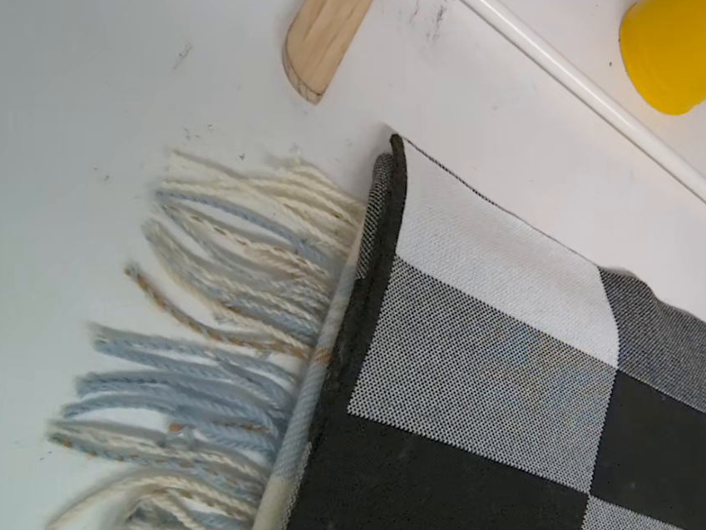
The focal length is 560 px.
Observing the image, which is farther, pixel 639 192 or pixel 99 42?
pixel 639 192

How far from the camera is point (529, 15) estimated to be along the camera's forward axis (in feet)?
1.276

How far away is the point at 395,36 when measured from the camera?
35.1cm

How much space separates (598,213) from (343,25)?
0.670ft

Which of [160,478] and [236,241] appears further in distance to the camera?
[236,241]

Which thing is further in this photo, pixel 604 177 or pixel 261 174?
pixel 604 177

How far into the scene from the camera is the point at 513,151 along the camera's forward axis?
0.364 meters

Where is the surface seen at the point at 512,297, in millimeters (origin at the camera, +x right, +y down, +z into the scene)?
(93, 18, 314)

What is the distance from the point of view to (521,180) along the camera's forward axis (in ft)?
1.185

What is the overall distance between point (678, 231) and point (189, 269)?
34.7 centimetres

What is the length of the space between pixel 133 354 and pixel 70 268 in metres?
0.043

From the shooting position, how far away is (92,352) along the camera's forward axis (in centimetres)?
27.1

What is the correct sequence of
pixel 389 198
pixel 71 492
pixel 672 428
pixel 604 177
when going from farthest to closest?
pixel 604 177
pixel 672 428
pixel 389 198
pixel 71 492

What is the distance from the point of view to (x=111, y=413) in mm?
268

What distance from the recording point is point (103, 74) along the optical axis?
0.296m

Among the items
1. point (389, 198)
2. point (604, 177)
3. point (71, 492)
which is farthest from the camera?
point (604, 177)

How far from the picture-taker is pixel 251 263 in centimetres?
29.8

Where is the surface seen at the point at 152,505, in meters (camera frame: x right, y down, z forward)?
(-0.085, 0.100, 0.265)

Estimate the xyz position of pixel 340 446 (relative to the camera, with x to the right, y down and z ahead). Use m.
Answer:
(-0.004, 0.079, 0.262)

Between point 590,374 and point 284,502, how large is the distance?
187 millimetres

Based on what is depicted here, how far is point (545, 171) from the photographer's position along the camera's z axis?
0.368m

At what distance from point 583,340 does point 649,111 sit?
8.08 inches

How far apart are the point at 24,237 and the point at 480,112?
24.8cm
